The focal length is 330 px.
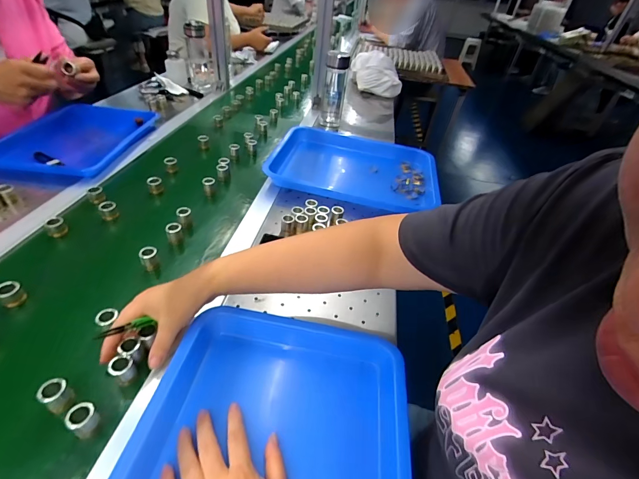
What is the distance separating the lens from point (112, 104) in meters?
1.011

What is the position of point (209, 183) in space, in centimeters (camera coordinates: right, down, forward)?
(-21.5, -11.0, 64.2)

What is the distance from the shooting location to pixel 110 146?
789 mm

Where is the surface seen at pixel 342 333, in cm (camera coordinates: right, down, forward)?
(2.9, 11.8, 41.2)

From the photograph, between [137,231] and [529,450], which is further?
[137,231]

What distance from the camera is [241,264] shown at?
382 mm

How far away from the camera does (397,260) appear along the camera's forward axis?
38.9 cm

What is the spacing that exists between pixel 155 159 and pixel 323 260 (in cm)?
47.8

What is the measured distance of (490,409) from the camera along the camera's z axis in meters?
0.236

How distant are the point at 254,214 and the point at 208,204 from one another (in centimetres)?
10.4

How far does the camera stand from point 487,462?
0.735 ft

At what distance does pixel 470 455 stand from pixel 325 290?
22.0 cm

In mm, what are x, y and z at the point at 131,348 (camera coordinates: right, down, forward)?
(-214, 125, 374)

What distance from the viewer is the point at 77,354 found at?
459 mm

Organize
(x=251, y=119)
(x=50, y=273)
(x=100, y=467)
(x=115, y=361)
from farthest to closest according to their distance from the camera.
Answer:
1. (x=251, y=119)
2. (x=50, y=273)
3. (x=115, y=361)
4. (x=100, y=467)

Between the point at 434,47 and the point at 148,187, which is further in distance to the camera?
the point at 434,47

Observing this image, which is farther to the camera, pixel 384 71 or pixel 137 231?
pixel 384 71

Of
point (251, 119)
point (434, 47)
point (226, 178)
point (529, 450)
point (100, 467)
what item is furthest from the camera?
point (434, 47)

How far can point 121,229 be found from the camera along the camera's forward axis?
0.593 metres

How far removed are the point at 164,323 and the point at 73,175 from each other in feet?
1.568

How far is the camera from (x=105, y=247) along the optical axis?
56.8 centimetres

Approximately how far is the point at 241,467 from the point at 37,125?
83.0cm

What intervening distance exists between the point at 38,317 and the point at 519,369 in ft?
1.890
